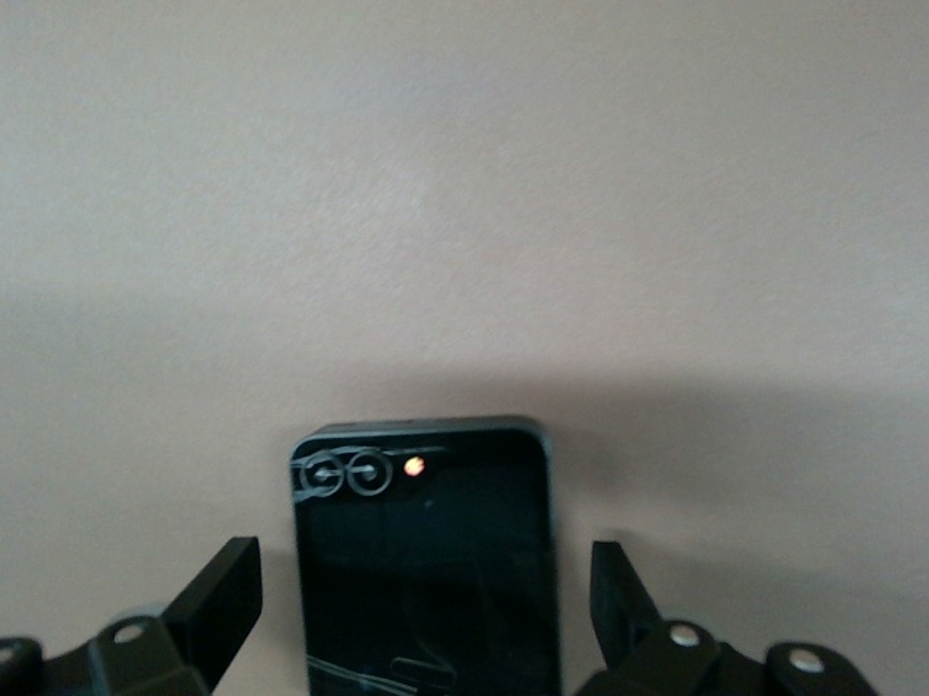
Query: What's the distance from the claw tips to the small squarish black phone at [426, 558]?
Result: 0.5 inches
